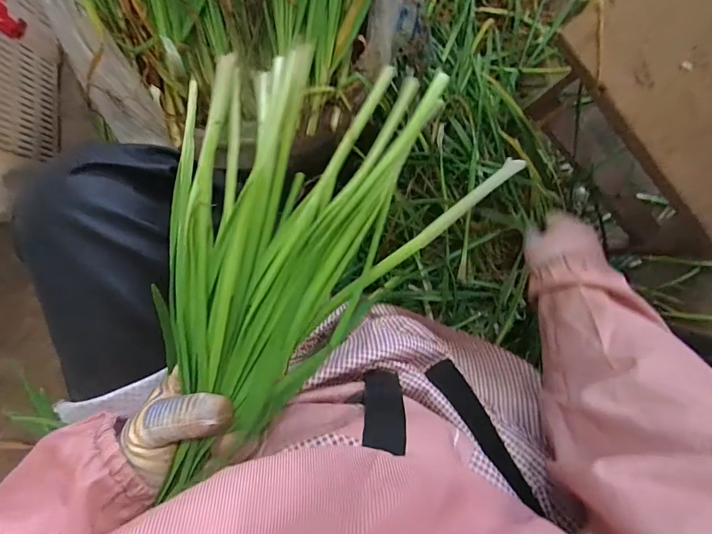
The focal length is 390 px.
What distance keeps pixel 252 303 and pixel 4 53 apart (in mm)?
636

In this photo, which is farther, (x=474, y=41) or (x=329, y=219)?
(x=474, y=41)

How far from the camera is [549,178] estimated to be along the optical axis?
1.908 feet

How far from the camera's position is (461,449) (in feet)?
1.053

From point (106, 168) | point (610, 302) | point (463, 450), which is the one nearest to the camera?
point (106, 168)

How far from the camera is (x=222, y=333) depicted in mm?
247

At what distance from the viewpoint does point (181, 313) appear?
10.20 inches

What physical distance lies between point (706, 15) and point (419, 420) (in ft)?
1.455

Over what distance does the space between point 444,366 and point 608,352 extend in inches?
6.41

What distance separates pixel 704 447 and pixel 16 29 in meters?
0.936

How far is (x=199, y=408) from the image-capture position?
23.9 cm

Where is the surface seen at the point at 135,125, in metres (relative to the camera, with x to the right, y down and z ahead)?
(-0.245, -0.158, 0.437)

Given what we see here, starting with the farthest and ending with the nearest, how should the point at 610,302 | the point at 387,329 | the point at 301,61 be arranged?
the point at 387,329 → the point at 610,302 → the point at 301,61

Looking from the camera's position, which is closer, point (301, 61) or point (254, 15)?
point (301, 61)

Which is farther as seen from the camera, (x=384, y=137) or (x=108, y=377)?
(x=108, y=377)

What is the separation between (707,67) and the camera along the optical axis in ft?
1.155

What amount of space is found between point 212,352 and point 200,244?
0.070 m

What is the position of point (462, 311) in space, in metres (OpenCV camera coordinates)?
(0.170, 0.071, 0.626)

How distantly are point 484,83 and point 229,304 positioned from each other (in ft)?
1.899

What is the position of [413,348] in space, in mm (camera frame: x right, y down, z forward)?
(61, 86, 412)

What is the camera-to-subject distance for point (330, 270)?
239 mm

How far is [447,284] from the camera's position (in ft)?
1.875

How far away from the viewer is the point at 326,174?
0.242m
